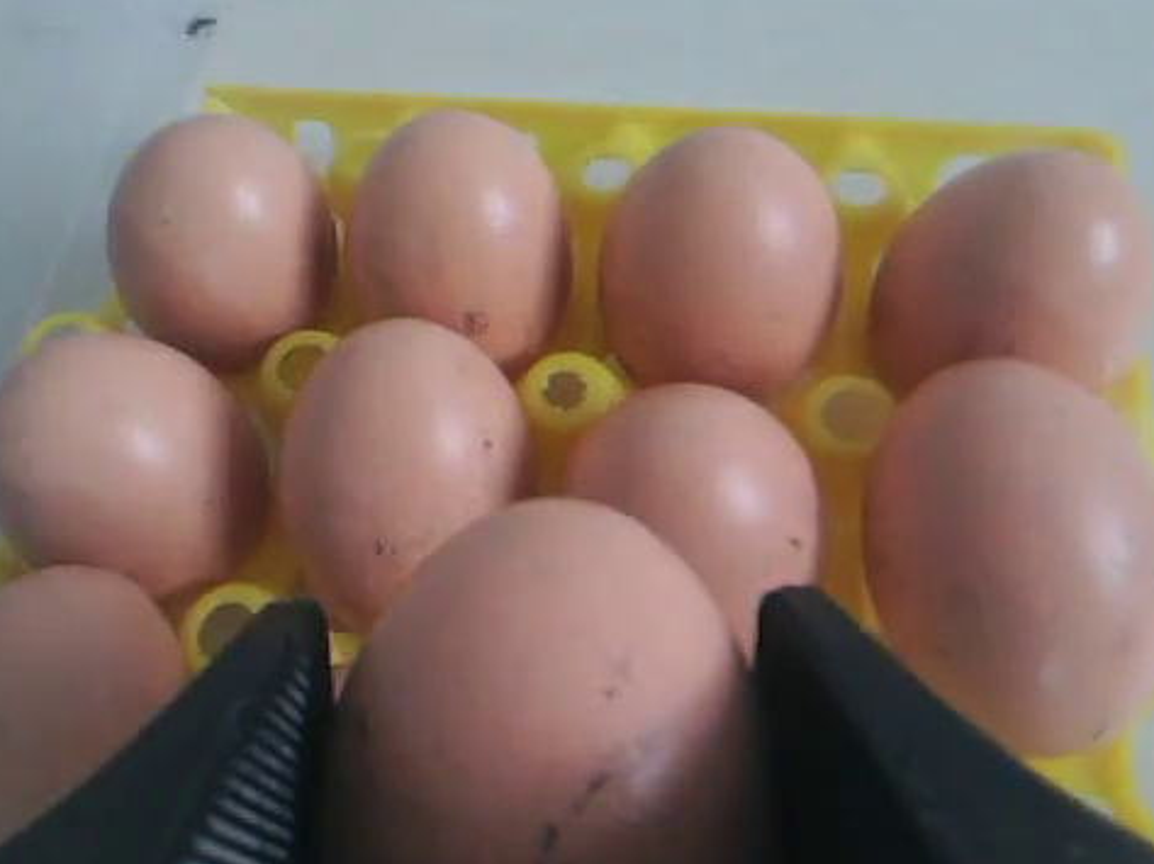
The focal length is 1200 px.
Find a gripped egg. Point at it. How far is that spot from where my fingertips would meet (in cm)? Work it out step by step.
Where the fingertips would meet: at (540, 688), depth ≈ 12.0 cm
Gripped egg: at (544, 792), depth ≈ 8.9 cm
Ahead = object depth − fingertip depth = 8.9 − 12.0 = -3.1 cm
Right of the fingertips ≈ 0.0 cm
Down from the fingertips ≈ -0.1 cm
Distance = √(ahead² + right² + down²) = √((-3.1)² + 0.0² + (-0.1)²) = 3.1 cm
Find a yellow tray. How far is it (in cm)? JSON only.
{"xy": [892, 139], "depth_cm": 24.0}
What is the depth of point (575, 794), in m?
0.089
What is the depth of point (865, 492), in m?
0.183
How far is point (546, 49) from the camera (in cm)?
30.8
